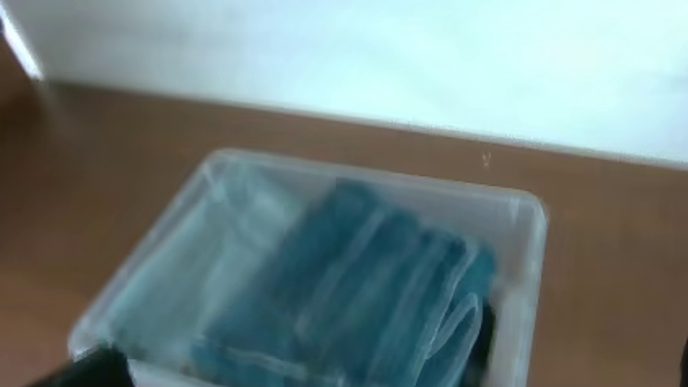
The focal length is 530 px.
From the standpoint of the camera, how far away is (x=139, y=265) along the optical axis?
54.2cm

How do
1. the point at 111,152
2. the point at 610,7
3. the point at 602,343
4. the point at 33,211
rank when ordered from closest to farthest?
1. the point at 602,343
2. the point at 610,7
3. the point at 33,211
4. the point at 111,152

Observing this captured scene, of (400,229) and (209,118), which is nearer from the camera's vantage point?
(400,229)

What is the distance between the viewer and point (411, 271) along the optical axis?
0.503 meters

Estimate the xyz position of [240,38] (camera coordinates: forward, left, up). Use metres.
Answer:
(0.873, 0.167, 0.253)

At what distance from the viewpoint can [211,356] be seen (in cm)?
47.6

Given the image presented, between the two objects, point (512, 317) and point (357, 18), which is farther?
point (357, 18)

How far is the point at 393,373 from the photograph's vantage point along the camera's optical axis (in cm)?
44.6

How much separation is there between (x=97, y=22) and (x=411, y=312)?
32.54 inches

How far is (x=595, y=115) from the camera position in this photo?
0.711m

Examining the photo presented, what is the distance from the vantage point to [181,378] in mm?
474

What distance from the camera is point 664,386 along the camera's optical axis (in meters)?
0.508

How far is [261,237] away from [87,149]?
50.9cm

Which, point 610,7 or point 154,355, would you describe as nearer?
point 154,355

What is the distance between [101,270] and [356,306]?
40.7 centimetres

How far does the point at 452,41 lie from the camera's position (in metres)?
0.723

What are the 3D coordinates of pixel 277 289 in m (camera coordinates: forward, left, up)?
(0.512, 0.061, -0.091)

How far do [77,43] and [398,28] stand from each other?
25.97 inches

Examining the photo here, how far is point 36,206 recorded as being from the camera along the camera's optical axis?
84.3 centimetres

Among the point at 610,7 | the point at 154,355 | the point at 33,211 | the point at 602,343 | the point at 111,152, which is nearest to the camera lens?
the point at 154,355

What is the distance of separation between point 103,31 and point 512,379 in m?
0.928

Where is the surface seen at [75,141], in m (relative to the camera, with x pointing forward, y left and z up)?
(0.961, 0.468, 0.092)

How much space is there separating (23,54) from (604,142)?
111.4cm
